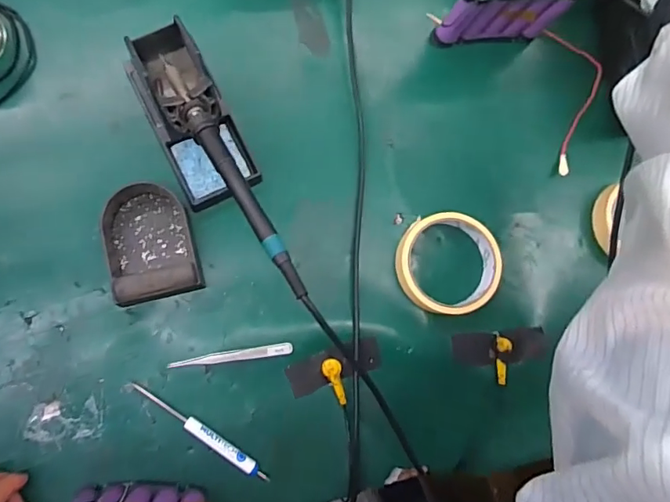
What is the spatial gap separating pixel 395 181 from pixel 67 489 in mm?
391

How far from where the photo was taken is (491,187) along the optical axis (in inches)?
19.60

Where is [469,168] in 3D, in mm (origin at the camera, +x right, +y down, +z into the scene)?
(127, -80, 497)

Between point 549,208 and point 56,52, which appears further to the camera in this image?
point 549,208

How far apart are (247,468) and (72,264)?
0.233 meters

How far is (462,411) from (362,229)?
184mm

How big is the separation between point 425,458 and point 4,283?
1.313 feet

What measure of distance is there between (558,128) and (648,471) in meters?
0.385

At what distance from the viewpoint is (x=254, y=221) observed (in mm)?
338

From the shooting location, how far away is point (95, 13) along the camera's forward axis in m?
0.437

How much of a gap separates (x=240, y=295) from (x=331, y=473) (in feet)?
0.565

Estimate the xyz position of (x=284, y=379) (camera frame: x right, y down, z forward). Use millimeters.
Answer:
(-45, 114, 428)

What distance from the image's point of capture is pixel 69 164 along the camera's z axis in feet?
1.364

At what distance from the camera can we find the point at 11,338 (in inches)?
15.29

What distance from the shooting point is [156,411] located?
40.4cm

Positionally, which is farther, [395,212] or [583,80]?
[583,80]

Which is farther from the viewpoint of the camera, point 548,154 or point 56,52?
point 548,154

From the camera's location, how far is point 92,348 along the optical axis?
1.311 feet

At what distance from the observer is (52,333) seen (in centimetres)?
39.6

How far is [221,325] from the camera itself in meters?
0.425

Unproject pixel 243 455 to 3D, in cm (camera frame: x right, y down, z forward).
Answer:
(-7.8, 17.3, 40.5)
